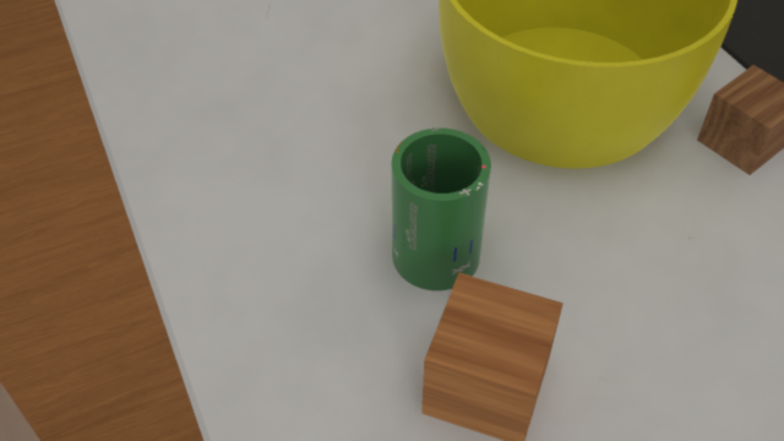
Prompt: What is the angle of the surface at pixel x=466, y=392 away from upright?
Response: 0°

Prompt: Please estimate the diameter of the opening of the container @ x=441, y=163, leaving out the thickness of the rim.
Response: 2.6 centimeters

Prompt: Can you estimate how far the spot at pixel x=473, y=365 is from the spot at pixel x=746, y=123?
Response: 15.7 centimeters

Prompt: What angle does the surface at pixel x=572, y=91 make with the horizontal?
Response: 88°

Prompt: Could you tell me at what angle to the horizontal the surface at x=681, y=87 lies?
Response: 86°

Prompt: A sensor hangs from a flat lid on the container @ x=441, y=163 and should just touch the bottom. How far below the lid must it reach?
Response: 4.1 centimeters

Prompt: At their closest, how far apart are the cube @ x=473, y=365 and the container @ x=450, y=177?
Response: 1.7 centimeters

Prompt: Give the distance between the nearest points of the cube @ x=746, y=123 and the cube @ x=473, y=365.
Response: 12.0 centimeters

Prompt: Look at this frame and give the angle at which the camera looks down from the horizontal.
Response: 50°

